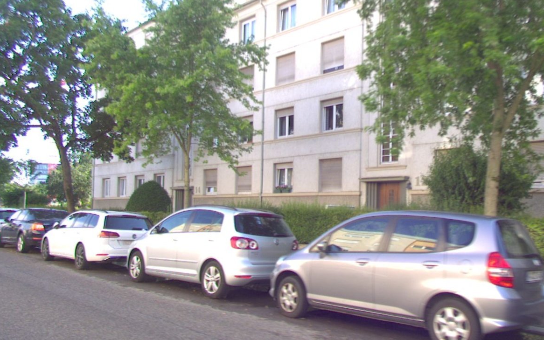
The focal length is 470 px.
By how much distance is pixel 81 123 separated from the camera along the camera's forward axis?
2543 cm

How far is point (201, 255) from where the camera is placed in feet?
26.8

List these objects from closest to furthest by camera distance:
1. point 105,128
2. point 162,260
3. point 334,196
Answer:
point 162,260
point 334,196
point 105,128

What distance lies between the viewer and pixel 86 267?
452 inches

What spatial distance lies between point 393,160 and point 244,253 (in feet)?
49.1

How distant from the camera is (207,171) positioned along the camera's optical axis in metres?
32.1

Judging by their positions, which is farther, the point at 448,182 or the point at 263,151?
the point at 263,151

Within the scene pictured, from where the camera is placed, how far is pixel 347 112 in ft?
75.5

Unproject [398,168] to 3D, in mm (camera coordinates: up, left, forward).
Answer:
(84, -5726, 20571)

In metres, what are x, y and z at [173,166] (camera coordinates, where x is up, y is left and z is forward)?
(0.24, 7.05, 35.43)

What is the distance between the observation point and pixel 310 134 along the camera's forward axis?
24.8m

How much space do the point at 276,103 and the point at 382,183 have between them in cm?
841

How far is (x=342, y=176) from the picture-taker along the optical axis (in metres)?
22.9

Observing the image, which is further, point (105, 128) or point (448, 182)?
point (105, 128)

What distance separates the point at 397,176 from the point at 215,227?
1372 centimetres

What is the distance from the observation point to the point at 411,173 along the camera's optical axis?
65.7ft

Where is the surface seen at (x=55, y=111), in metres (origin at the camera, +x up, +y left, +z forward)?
(2.75, 10.41, 24.46)

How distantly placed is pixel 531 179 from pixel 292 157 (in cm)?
1429

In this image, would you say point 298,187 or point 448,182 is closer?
point 448,182

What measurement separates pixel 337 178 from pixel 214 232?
52.3 ft

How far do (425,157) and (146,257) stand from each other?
44.5ft

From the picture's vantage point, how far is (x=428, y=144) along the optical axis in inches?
764

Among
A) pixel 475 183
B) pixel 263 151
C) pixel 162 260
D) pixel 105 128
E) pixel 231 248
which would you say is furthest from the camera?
pixel 105 128
